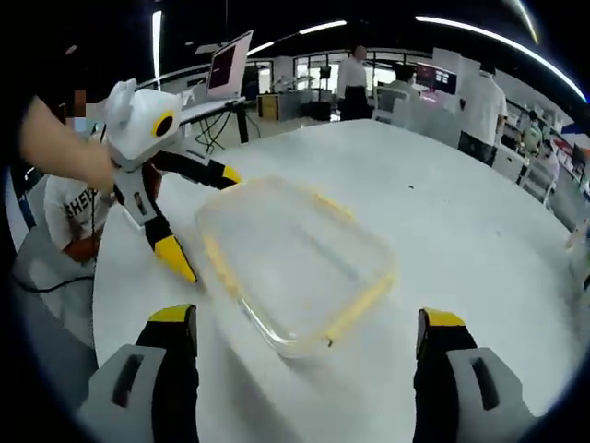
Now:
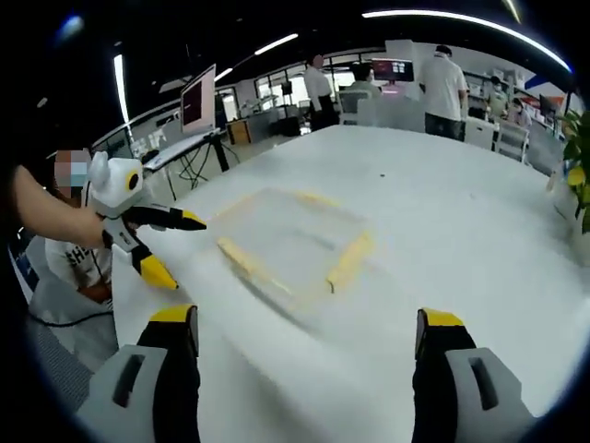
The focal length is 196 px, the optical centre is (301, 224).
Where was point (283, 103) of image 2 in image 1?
[318, 87]
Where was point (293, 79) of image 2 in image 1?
[333, 65]
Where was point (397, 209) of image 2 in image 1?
[418, 231]
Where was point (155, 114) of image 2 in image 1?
[187, 74]
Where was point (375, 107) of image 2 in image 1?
[411, 111]
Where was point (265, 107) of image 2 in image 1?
[299, 87]
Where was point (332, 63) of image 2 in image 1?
[375, 57]
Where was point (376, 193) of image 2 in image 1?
[399, 206]
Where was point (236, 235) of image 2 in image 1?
[234, 220]
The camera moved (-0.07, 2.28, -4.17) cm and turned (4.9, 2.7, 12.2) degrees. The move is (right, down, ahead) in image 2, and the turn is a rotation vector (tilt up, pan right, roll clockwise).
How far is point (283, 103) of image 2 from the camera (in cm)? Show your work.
Match in image 1: (318, 87)
Lens distortion: too large to triangulate
Estimated depth ≈ 439.9 cm
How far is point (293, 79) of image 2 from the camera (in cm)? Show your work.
Match in image 1: (333, 65)
Lens distortion: too large to triangulate
Estimated depth ≈ 405.2 cm
